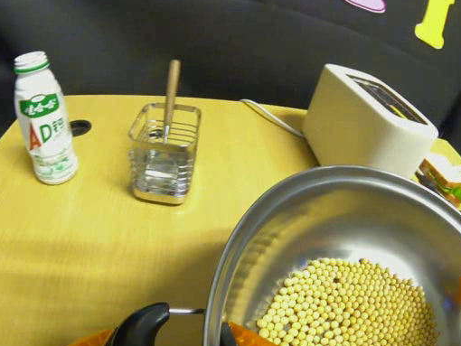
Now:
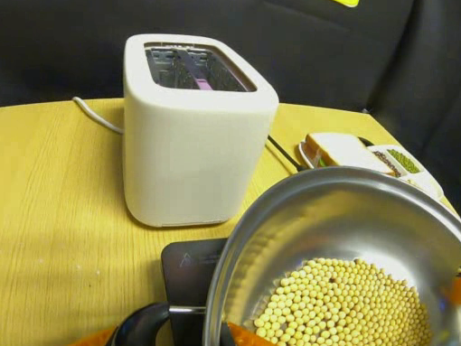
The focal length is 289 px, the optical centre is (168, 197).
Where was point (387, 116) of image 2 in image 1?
[456, 141]
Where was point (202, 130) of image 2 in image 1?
[406, 145]
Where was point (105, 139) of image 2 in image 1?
[289, 138]
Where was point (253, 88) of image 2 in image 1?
[422, 120]
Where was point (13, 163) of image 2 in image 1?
[224, 147]
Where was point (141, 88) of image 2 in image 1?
[383, 115]
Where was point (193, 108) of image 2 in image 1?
[408, 133]
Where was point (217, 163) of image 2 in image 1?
[403, 165]
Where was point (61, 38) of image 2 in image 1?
[231, 46]
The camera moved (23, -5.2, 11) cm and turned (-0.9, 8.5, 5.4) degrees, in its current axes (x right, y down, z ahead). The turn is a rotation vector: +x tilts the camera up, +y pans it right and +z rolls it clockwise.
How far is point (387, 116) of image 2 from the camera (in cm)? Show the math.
Same point in image 1: (456, 141)
Lens distortion: too large to triangulate
Depth by eye: about 67.9 cm
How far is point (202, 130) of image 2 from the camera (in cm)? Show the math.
Same point in image 1: (406, 145)
Lens distortion: too large to triangulate
Depth by eye: about 20.5 cm
